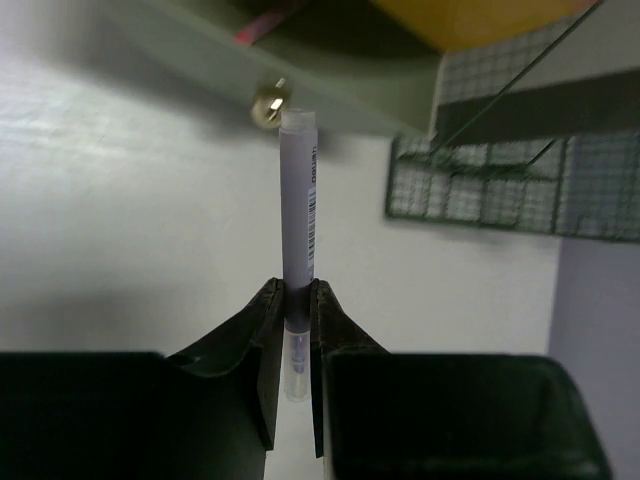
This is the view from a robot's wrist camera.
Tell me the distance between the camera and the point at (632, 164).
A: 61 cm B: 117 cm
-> A
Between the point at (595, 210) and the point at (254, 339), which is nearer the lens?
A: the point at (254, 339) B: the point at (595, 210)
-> A
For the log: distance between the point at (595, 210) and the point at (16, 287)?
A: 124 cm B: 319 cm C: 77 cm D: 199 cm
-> C
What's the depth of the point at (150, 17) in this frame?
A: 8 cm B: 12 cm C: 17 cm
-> C
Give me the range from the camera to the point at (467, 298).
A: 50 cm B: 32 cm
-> A
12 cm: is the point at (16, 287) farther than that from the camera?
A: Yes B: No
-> A
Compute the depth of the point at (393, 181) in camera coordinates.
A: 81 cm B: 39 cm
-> B
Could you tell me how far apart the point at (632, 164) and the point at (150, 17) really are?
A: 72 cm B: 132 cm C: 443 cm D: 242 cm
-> A
